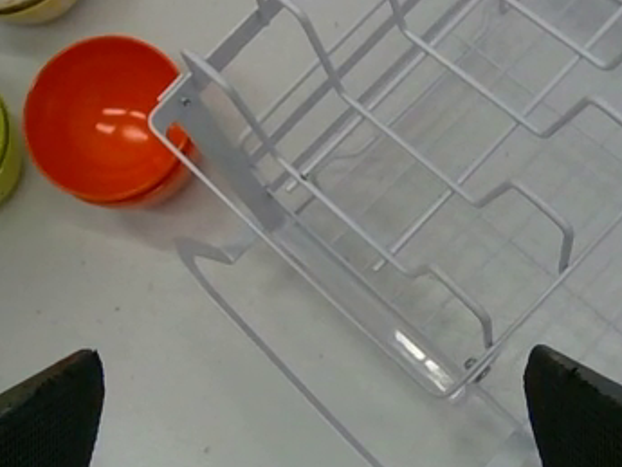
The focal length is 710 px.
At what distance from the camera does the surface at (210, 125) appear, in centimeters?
30.5 cm.
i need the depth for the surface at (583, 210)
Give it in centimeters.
47.5 cm.
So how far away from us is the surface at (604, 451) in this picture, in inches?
4.2 in.
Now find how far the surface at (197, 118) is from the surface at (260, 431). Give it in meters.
0.258 m.
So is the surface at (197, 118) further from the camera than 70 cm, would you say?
No.
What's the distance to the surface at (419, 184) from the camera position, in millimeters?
502 mm.
